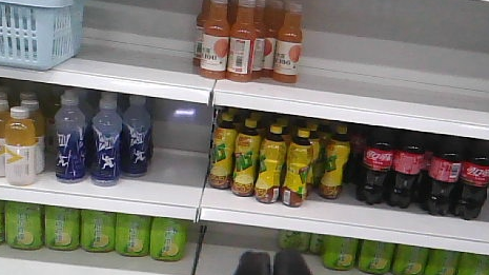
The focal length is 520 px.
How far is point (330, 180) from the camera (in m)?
1.404
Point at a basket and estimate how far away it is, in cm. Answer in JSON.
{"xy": [26, 22], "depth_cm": 107.6}
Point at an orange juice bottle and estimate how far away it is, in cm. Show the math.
Pixel: (288, 44)
Endpoints: (283, 81), (295, 3)
Size in pixels = sqrt((295 - 283)**2 + (81 - 3)**2) = 79 px
Real size ~ 19.6 cm
Distance = focal length * real size / size in pixels = 520 * 19.6 / 79 = 129.0 cm
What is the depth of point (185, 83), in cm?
119.9
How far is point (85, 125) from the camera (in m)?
1.290
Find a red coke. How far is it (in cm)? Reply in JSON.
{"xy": [477, 168], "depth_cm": 136.3}
